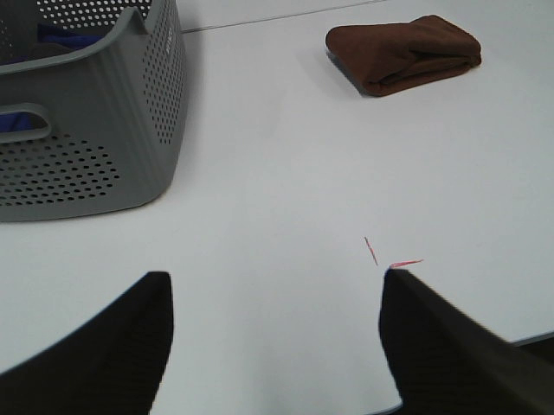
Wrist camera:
Quick one: depth of the point at [229, 336] in centimetres? Just the number. Answer: 36.6
Does the point at [82, 226] appear deeper in the image than the point at [522, 383]? True or false? Answer: True.
Could you figure out which of the point at [309, 390] and the point at [106, 275] is farther away? Answer: point at [106, 275]
From this vantage point, how far off is the point at [254, 354] in centimetres? Just the number. Answer: 35.5
What depth does the camera see the point at [243, 322] at in centimetres? Just the number. Answer: 37.3
How far do you reckon the point at [82, 226] is from the point at [522, 383] in centimetres? Just the number. Answer: 45.3
